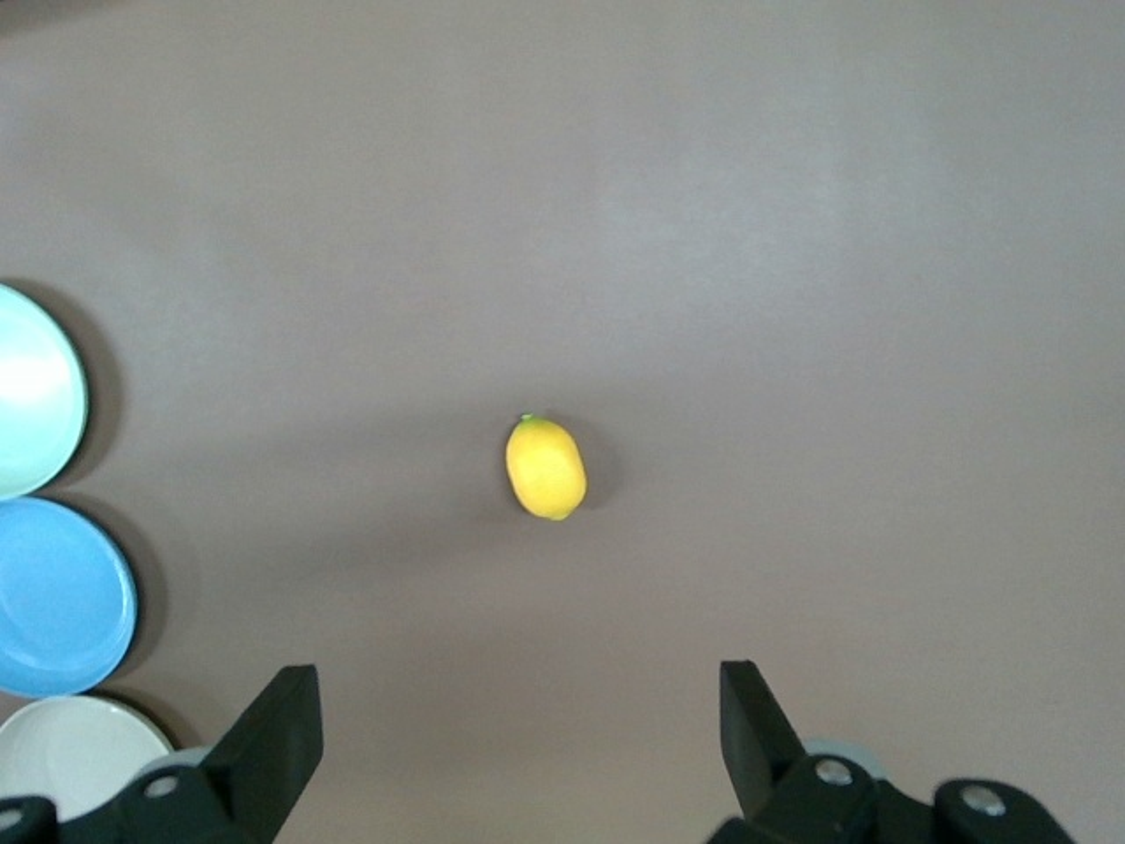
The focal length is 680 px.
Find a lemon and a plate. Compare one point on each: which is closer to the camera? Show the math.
Lemon: at (545, 461), depth ≈ 55.1 cm
Plate: at (67, 593), depth ≈ 64.6 cm
Depths: 55.1 < 64.6
Closer: lemon
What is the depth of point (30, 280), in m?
0.613
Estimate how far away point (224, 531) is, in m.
0.640
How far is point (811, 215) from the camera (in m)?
0.562
